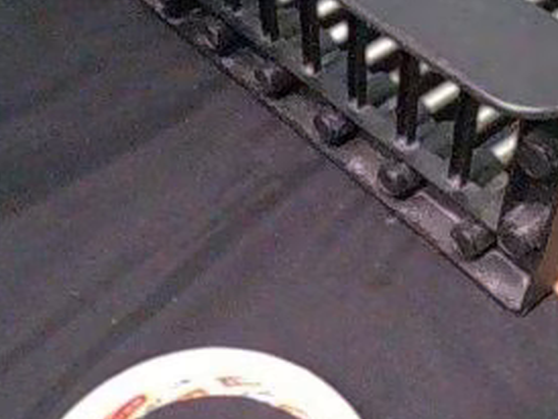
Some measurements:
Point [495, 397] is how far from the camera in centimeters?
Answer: Roughly 21.1 cm
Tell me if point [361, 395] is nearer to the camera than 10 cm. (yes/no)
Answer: No
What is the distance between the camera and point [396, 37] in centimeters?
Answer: Roughly 17.8 cm
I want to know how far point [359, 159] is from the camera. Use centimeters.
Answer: Roughly 26.8 cm
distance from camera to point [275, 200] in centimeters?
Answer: Roughly 26.5 cm
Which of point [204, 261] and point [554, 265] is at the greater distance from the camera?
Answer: Point [204, 261]
